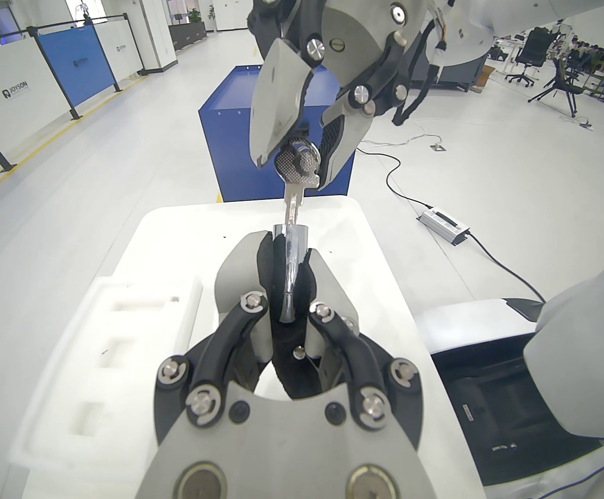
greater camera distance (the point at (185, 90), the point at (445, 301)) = the point at (185, 90)
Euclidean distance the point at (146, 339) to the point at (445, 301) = 123.7 cm
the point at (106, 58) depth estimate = 359.9 cm
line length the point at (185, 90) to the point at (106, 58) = 152.5 cm
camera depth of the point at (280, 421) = 5.6 cm
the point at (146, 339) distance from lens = 35.3 cm
